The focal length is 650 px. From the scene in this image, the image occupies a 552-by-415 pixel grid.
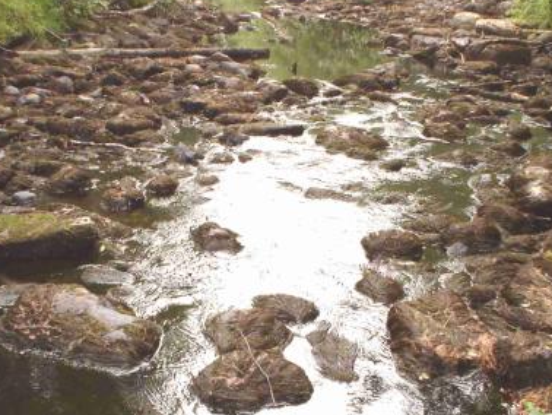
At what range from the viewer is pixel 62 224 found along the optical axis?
5.78 metres

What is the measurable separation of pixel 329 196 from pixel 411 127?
11.5 ft

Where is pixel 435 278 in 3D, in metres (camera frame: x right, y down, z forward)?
(1.41, 0.62, 5.84)

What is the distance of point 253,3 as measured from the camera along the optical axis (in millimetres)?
28124

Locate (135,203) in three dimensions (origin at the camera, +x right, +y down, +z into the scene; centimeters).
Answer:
(-157, -4, 713)

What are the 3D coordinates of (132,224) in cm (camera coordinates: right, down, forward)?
(-151, 18, 673)

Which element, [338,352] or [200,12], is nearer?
[338,352]

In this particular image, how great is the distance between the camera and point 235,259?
6.16 metres

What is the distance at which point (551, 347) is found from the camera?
4.38 metres

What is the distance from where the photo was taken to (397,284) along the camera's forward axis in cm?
562

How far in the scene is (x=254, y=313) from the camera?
194 inches

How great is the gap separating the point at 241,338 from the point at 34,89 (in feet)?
26.7

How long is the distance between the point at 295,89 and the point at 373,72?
2376mm

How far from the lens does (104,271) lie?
5.71 m

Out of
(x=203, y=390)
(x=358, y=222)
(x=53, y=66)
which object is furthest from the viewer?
(x=53, y=66)

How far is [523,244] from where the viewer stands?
20.8 feet

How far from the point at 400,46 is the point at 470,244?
507 inches

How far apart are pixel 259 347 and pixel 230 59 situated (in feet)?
37.3

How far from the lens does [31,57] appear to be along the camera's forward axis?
1270cm

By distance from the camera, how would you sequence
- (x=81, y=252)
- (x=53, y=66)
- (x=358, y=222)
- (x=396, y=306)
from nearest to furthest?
(x=396, y=306), (x=81, y=252), (x=358, y=222), (x=53, y=66)

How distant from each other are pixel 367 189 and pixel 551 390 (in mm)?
4197

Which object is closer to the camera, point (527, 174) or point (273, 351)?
point (273, 351)
